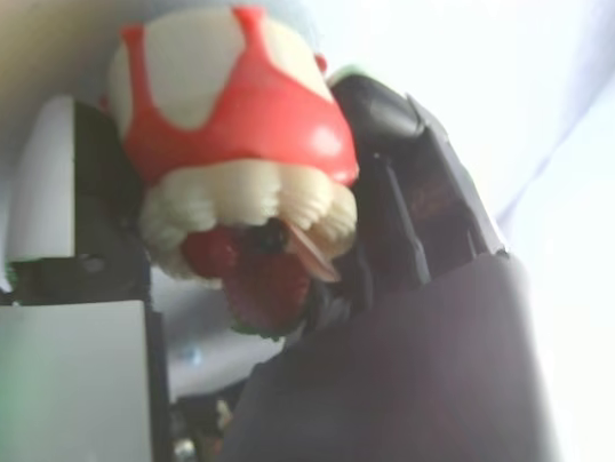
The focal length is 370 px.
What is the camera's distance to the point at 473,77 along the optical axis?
187 mm

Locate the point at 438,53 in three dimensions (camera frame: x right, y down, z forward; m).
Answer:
(0.055, -0.075, 0.162)

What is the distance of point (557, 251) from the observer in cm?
37.4

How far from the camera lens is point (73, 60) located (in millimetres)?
106

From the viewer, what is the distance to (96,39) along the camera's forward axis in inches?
4.10

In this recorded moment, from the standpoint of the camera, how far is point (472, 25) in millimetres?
156

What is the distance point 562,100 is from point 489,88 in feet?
0.27

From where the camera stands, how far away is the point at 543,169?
342 mm

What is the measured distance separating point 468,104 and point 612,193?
167 mm

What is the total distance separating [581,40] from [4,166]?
26.4cm

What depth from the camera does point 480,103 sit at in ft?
0.69

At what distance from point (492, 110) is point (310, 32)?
0.14 meters

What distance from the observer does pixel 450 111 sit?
0.669 feet

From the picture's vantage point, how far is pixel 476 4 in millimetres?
147

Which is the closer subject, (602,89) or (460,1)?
(460,1)

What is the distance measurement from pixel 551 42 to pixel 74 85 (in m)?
0.21

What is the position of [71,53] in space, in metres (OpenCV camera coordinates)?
(-0.063, -0.047, 0.104)

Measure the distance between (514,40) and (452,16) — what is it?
49 millimetres

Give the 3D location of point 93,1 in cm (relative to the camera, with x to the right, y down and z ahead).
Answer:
(-5.2, -5.6, 9.6)
